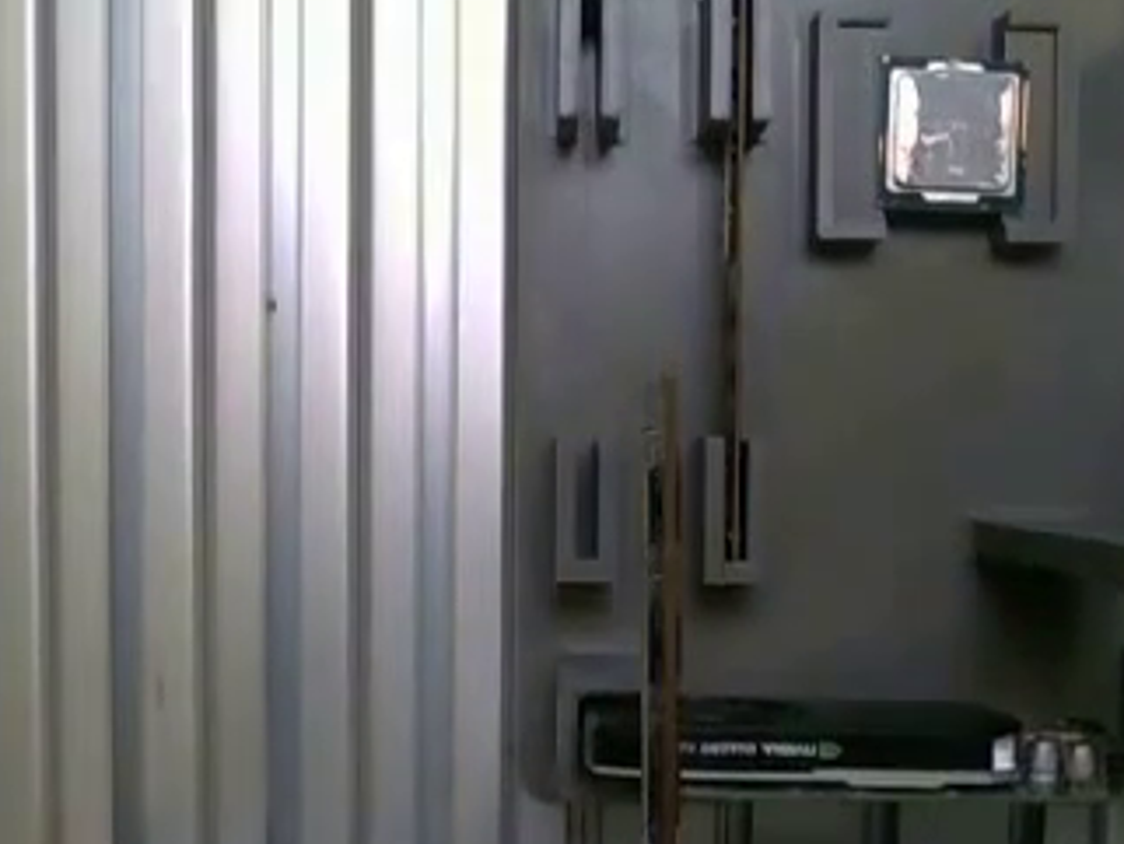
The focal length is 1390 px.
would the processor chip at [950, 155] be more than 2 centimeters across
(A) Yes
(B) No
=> A
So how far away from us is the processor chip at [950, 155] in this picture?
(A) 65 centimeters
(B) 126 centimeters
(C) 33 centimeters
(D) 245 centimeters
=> C
